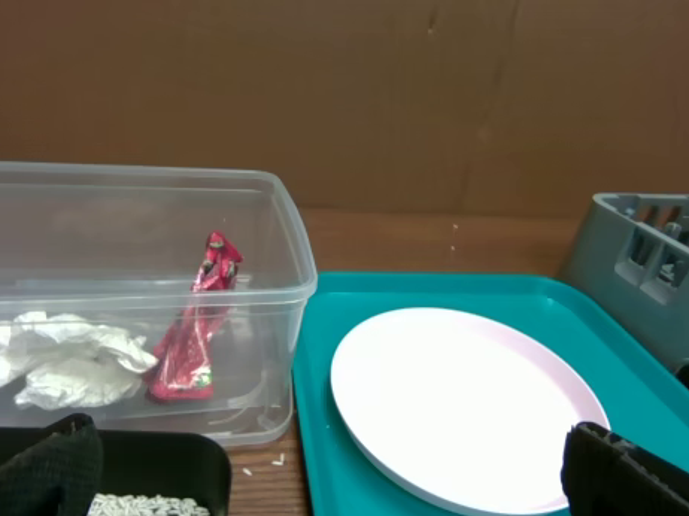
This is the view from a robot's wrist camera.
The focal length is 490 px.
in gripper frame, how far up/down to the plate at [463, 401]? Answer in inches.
down: 6.3
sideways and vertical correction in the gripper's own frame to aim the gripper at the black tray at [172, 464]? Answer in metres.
left: 0.082; down: 0.125
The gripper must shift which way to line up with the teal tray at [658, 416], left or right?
right
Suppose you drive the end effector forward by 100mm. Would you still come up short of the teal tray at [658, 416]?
Yes
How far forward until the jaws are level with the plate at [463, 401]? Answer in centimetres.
19.3
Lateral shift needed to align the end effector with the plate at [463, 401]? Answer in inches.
right: 3.6
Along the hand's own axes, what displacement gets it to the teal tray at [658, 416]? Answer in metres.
right: 0.244; down: 0.186; forward: 0.206
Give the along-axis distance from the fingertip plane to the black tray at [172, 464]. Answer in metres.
0.106
